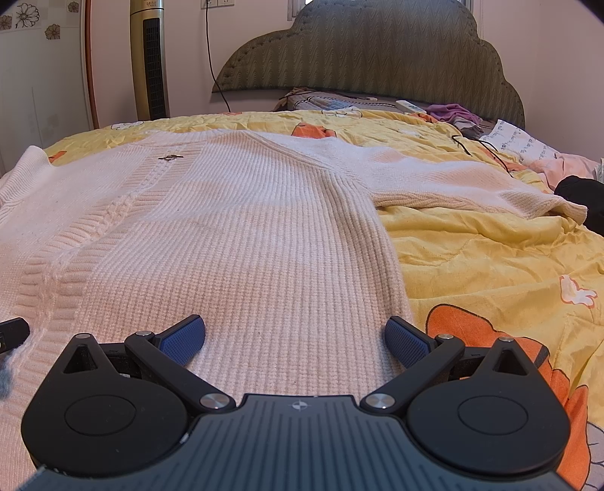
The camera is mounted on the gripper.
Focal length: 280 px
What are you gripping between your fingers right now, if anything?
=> Nothing, the gripper is open.
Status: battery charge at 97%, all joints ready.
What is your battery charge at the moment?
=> 97%
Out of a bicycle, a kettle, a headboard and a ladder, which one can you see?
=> Headboard
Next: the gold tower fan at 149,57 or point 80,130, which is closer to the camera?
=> gold tower fan at 149,57
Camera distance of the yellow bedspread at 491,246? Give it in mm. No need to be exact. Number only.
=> 209
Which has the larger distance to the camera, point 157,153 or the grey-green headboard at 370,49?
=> grey-green headboard at 370,49
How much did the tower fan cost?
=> I can't tell from the photo.
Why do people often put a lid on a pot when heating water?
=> A lid keeps the heat in, so the water boils sooner.
